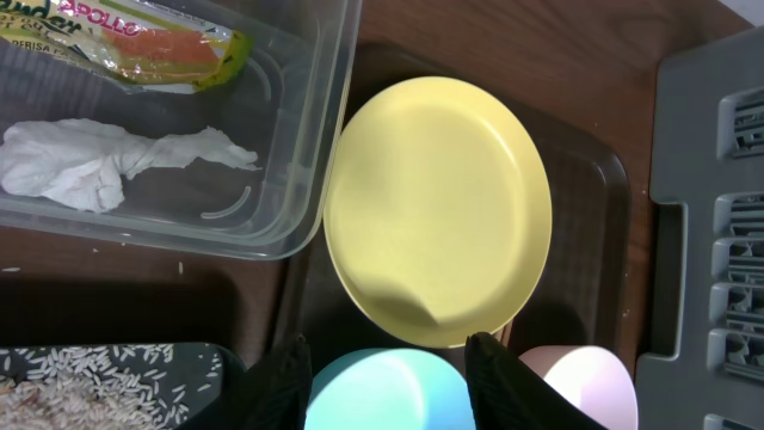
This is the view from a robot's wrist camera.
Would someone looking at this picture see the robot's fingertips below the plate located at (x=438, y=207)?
yes
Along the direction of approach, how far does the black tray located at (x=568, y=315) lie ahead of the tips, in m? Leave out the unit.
0.195
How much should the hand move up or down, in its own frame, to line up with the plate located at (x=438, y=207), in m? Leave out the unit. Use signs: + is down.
0.047
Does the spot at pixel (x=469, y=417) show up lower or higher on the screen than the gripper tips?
lower
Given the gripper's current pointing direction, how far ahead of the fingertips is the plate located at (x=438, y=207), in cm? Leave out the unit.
18.6
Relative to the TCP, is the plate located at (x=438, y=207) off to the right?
yes
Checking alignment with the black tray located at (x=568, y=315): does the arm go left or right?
right
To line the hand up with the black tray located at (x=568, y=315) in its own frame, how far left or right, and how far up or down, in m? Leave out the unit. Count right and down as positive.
(0.161, 0.156)
